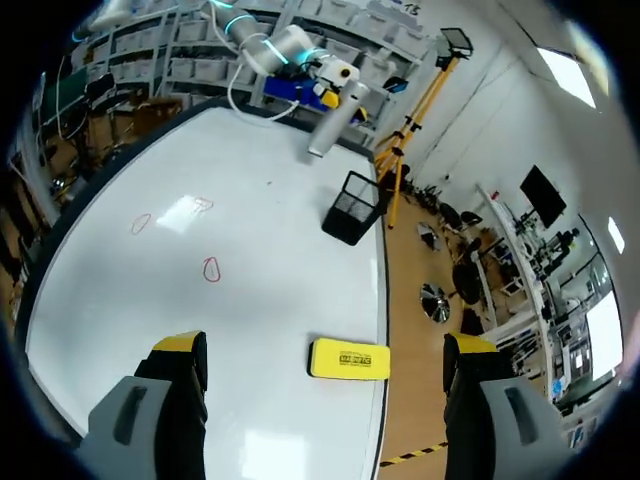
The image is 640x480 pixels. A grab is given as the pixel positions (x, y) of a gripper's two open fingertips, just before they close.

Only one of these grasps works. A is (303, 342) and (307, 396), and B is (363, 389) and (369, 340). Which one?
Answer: B

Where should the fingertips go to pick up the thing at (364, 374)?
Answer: [[346, 387], [348, 338]]

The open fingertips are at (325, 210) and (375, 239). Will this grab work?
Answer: No

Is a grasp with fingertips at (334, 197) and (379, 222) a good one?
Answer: Yes

